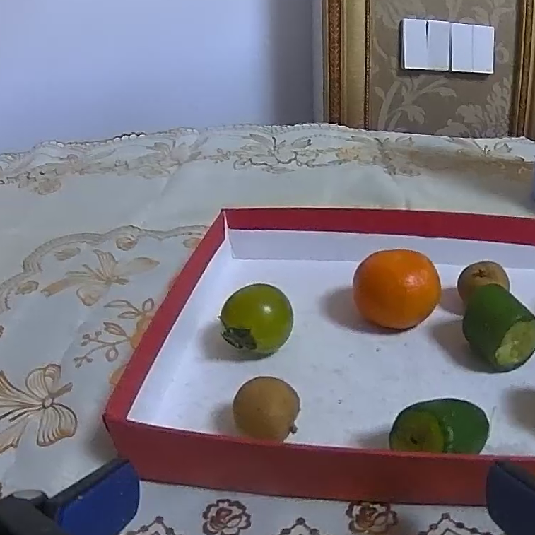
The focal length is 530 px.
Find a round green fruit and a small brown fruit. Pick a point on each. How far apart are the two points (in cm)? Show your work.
Round green fruit: at (256, 317), depth ≈ 24.2 cm
Small brown fruit: at (264, 406), depth ≈ 19.9 cm
Difference in the image plane ≈ 3.6 cm
Depth difference = 24.2 - 19.9 = 4.3 cm
Total distance = √(difference in the image plane² + depth difference²) = √(3.6² + 4.3²) = 5.6 cm
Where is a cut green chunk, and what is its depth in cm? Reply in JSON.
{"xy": [500, 330], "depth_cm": 23.2}
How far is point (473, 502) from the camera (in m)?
0.182
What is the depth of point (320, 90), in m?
0.857
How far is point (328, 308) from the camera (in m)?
0.290
